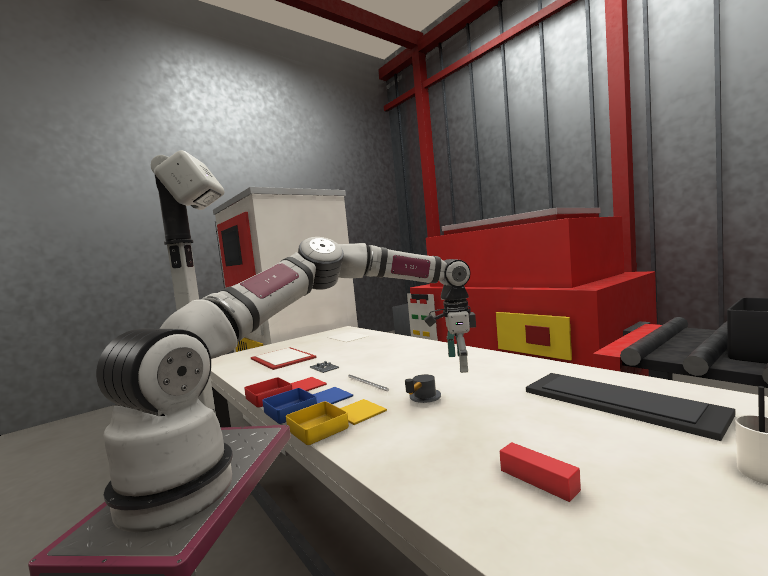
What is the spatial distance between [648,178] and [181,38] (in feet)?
16.020

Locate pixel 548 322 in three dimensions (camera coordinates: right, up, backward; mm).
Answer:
(1012, -212, -2260)

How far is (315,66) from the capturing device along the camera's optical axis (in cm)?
495.3

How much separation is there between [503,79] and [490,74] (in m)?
0.237

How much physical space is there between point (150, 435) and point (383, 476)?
0.469m

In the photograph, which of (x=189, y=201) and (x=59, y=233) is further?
(x=59, y=233)

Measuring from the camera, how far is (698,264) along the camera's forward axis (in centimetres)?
306.7

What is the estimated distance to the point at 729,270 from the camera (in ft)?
9.588

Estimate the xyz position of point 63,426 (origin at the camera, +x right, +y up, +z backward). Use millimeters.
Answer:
(-2799, -1210, -3208)

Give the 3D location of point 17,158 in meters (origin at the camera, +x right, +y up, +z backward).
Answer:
(-3.184, 1.125, -3.192)

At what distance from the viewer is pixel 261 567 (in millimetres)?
1495

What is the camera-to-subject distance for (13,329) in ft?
10.456

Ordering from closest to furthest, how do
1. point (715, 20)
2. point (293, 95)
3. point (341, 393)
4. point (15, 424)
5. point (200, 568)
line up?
point (341, 393), point (200, 568), point (715, 20), point (15, 424), point (293, 95)

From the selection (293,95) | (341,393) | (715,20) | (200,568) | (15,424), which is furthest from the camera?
(293,95)

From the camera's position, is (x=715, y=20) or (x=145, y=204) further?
(x=145, y=204)

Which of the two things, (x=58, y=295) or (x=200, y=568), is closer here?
(x=200, y=568)

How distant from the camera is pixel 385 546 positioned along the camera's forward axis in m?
1.540

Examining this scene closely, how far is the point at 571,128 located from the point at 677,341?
113.15 inches

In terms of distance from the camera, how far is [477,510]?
2.126 ft

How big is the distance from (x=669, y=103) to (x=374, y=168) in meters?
3.577

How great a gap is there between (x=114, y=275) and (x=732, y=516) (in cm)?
444.6

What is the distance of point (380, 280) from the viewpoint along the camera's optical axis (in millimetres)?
5677

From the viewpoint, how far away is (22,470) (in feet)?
8.193
